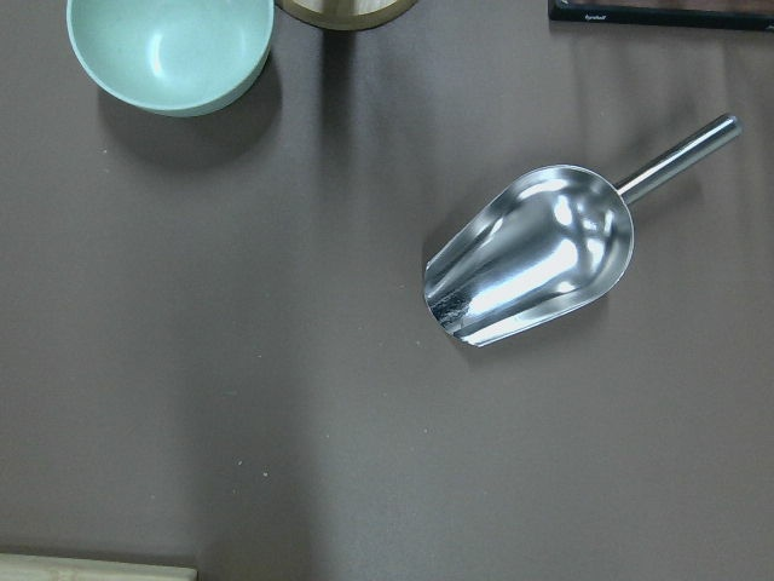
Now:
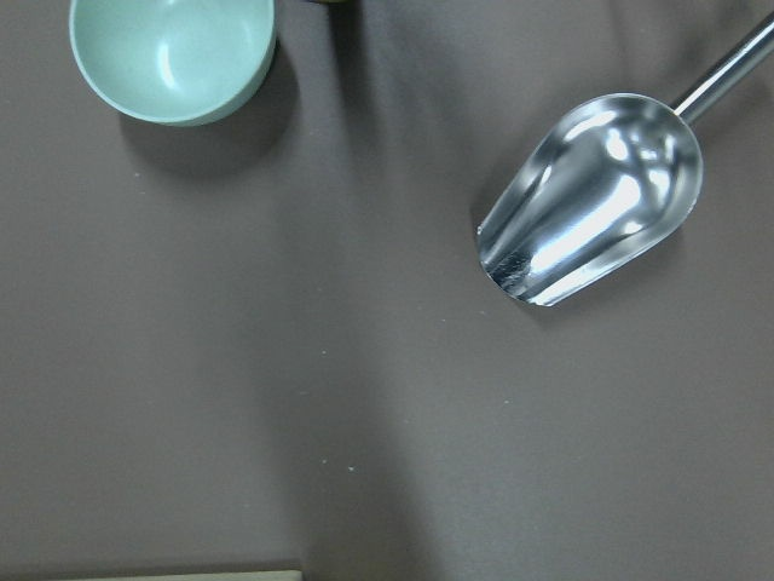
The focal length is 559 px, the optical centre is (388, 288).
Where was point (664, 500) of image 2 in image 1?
[555, 546]
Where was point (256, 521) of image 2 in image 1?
[161, 513]
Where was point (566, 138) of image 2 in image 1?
[520, 196]
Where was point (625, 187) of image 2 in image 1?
[565, 249]
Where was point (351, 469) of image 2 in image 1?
[264, 474]
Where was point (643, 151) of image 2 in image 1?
[585, 221]
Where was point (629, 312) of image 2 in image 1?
[551, 365]
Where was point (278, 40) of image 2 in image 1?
[271, 53]
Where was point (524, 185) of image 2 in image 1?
[475, 232]
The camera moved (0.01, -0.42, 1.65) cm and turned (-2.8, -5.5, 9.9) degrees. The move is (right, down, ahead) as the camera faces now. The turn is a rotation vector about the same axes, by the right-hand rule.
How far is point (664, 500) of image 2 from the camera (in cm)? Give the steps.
Match in image 1: (555, 546)
Lens distortion: small
Without the rotation = (555, 546) rotated by (2.8, 5.5, -9.9) degrees = (652, 485)
Shift in y = 485 - 500 = -15 px
Pixels from centre = 485 - 288 = 197 px
Depth = (focal length * move down - pixels from centre * move ahead) / shift = (559 * (-0.42) - 197 * 1.65) / (-15) = (-234.78 - 325.05) / (-15) = -559.83 / (-15) = 37.3 cm
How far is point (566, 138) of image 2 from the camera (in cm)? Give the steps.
Match in image 1: (520, 196)
Lens distortion: small
Without the rotation = (520, 196) rotated by (2.8, 5.5, -9.9) degrees = (558, 138)
Shift in x = 558 - 566 = -8 px, too small to triangulate
Estimated depth ~ 35.0 cm
